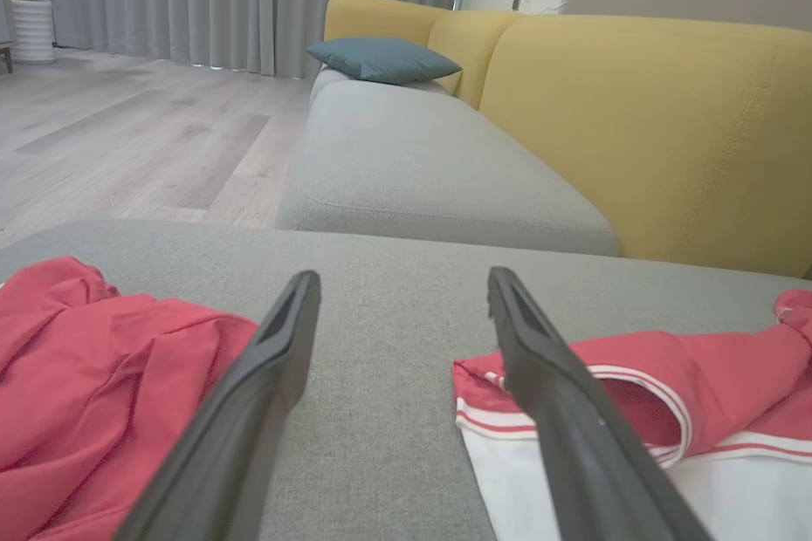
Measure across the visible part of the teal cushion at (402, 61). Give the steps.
Actual span: about 53.6 cm
Edge pixels: (321, 61), (452, 61)
Span in pixels = 452 - 321 = 131 px
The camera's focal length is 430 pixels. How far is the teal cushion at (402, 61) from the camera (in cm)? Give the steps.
Distance from the camera = focal length * actual span / span in pixels = 430 * 53.6 / 131 = 175.9 cm
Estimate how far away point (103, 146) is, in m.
1.550
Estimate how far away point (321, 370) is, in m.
0.271
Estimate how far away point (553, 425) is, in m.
0.070
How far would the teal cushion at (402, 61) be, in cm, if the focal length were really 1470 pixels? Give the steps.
Distance from the camera = focal length * actual span / span in pixels = 1470 * 53.6 / 131 = 601.5 cm
